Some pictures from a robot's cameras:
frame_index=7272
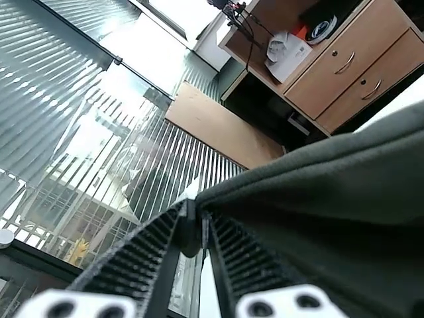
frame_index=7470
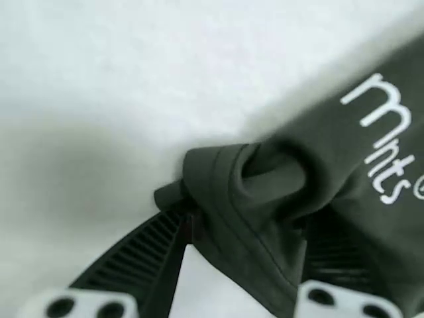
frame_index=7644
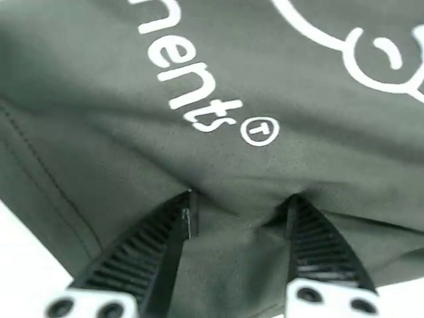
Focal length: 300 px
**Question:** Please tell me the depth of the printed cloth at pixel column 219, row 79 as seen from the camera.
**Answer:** 97 mm

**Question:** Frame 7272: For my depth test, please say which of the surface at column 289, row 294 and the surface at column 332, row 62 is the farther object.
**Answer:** the surface at column 332, row 62

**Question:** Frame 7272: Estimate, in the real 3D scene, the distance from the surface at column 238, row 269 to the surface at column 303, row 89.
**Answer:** 1702 mm

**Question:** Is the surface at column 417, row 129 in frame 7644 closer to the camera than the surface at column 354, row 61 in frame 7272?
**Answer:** yes

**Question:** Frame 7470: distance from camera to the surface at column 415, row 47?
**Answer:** 96 mm

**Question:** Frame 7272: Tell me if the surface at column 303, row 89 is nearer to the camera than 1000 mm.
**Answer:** no

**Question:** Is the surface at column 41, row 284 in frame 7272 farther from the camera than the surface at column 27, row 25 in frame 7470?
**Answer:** yes

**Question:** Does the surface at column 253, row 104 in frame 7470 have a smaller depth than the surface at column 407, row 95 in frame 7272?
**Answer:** yes

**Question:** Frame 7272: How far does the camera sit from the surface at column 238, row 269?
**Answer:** 88 mm

